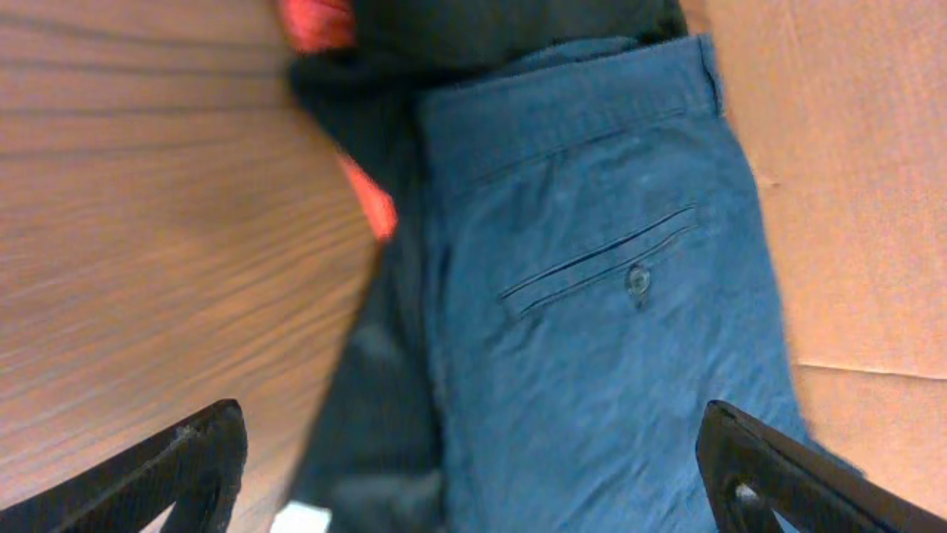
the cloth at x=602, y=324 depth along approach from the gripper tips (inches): 5.6
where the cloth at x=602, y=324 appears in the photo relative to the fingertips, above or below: above
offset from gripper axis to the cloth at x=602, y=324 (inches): right: 2.7; down: 2.4
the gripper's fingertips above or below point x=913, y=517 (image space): above
